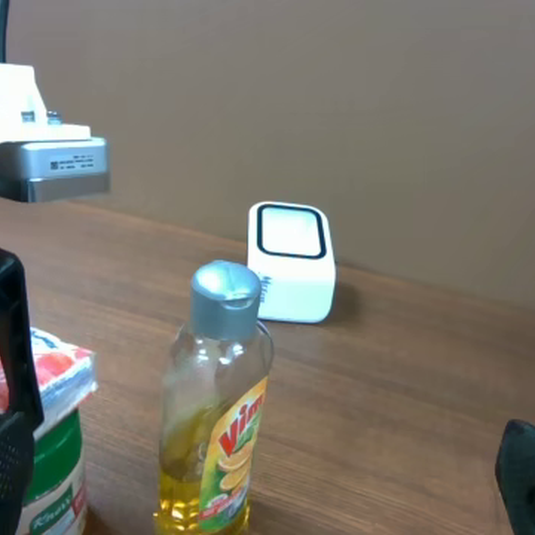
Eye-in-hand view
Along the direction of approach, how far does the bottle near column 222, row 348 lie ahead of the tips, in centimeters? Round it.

Roughly 10 cm

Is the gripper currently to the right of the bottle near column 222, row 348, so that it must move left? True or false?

True

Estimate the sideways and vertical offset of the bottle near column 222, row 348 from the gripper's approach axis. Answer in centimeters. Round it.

2 cm left / 5 cm down

